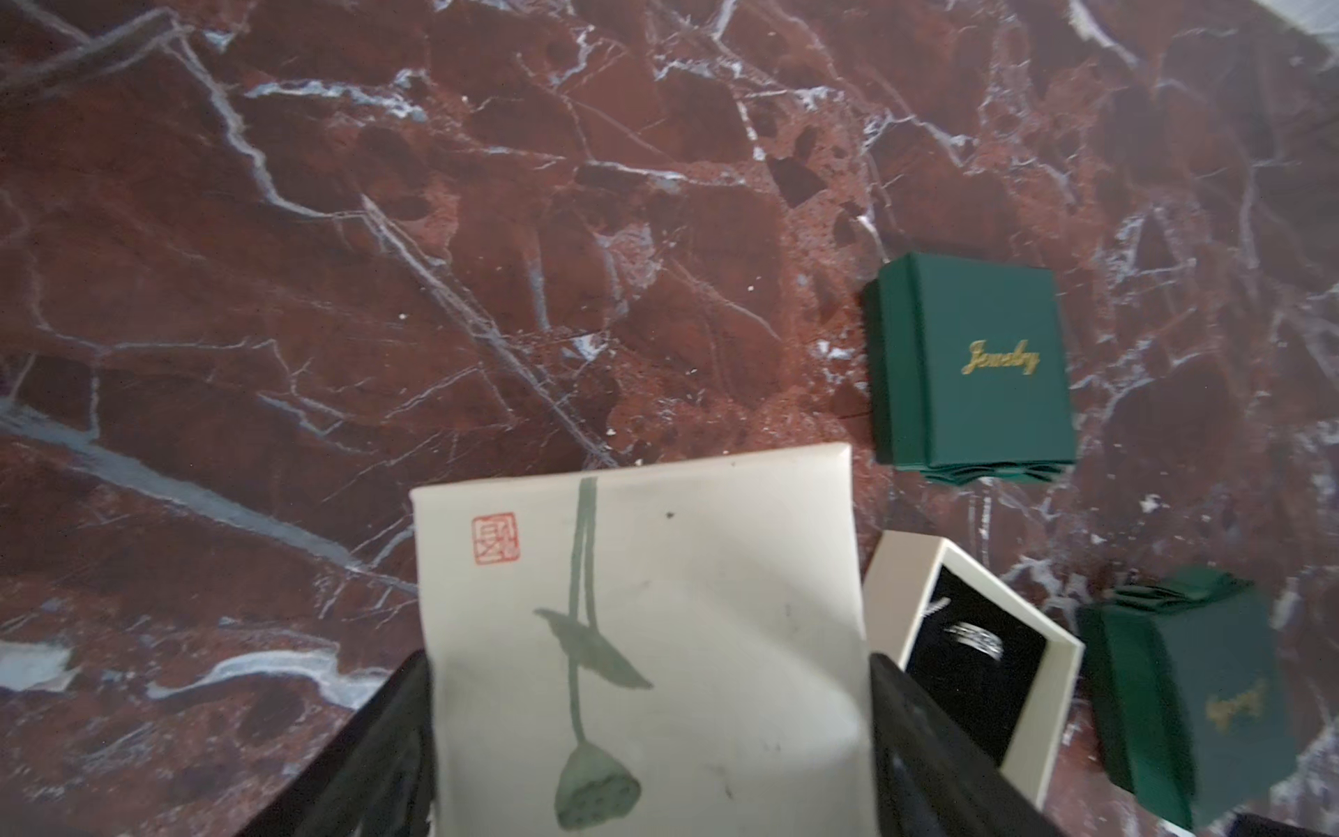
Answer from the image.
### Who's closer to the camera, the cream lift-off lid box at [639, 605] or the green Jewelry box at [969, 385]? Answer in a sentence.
The nearer to the camera, of the cream lift-off lid box at [639, 605] and the green Jewelry box at [969, 385], is the cream lift-off lid box.

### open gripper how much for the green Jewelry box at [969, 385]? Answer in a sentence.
The green Jewelry box at [969, 385] has a width of 8.8 centimetres.

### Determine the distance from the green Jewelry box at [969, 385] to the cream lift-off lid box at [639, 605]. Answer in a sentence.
The green Jewelry box at [969, 385] and the cream lift-off lid box at [639, 605] are 17.5 centimetres apart.

